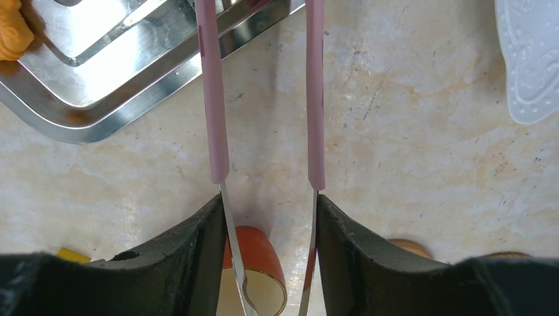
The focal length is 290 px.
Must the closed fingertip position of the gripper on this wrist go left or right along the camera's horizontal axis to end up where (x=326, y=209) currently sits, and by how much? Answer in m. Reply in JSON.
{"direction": "right", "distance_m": 0.023}

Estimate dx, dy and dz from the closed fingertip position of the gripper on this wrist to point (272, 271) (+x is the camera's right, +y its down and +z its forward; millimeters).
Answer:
(-1, 54, 41)

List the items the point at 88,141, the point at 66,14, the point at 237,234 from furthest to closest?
the point at 237,234 → the point at 88,141 → the point at 66,14

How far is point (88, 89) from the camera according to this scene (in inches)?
6.91

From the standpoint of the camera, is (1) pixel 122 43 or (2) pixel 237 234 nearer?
(1) pixel 122 43

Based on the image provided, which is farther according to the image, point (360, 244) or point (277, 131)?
point (277, 131)

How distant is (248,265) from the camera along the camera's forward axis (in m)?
0.18

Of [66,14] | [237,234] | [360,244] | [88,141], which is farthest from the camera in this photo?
[237,234]

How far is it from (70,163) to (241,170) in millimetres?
121

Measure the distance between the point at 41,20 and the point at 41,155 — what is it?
0.09 metres

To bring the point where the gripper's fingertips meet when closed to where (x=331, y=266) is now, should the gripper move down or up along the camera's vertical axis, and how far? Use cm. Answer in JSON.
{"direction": "down", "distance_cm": 1.8}

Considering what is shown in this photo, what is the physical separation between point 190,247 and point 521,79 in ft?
0.67

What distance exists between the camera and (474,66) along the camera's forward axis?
178mm

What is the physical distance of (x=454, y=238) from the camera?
0.821ft

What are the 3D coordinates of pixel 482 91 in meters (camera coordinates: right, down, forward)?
(0.134, -0.045, 0.187)

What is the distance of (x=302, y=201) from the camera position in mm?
224

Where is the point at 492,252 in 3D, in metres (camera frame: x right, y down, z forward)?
(0.196, 0.086, 0.260)

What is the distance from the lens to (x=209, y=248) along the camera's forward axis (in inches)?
3.95

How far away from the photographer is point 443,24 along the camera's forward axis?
0.545ft

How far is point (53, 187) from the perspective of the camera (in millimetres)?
209

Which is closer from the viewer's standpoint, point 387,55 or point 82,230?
point 387,55

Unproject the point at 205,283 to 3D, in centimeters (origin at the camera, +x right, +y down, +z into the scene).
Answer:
(-2.5, 4.1, 9.4)

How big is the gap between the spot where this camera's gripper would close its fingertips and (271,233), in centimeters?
9.8

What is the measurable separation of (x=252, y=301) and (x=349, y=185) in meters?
0.11

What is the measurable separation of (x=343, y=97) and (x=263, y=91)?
0.05 meters

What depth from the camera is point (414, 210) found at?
0.765ft

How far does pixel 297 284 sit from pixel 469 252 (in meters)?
0.16
